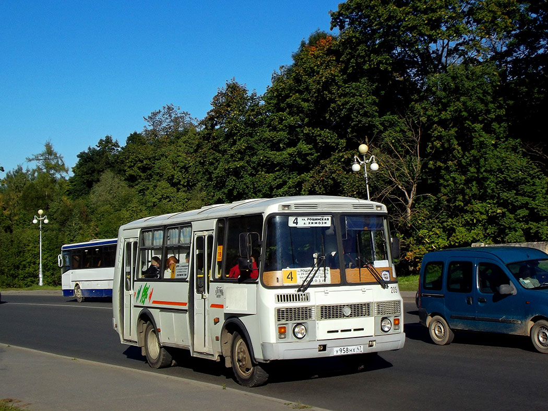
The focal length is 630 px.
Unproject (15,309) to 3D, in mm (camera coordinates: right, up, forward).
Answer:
(-13182, -5318, 32375)

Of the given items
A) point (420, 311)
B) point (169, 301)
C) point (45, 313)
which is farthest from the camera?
point (45, 313)

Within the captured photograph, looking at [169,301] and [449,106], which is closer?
[169,301]

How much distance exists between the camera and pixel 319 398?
874 cm

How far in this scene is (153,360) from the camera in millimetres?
12688

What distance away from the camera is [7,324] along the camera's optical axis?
24.4 m

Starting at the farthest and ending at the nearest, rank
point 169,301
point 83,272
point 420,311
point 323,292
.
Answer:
point 83,272, point 420,311, point 169,301, point 323,292

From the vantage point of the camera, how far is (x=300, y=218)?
949 centimetres

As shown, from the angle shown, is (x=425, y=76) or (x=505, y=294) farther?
(x=425, y=76)

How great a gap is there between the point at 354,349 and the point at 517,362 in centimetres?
337

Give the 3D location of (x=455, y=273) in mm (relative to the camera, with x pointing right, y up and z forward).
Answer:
(3807, -1425, 13266)

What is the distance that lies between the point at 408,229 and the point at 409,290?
8.65 meters

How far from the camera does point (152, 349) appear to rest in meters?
12.8

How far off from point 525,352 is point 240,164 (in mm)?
35806

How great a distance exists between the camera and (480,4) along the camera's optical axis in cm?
3575

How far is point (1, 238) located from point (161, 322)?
54.6 metres

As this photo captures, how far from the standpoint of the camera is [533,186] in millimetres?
31234

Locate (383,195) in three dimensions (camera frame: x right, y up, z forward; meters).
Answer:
(6.25, 0.55, 36.25)

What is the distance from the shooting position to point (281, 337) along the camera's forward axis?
8922 mm

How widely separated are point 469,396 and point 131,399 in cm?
457

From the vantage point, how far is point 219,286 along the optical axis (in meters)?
10.3

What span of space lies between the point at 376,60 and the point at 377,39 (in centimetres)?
157

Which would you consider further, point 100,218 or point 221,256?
point 100,218
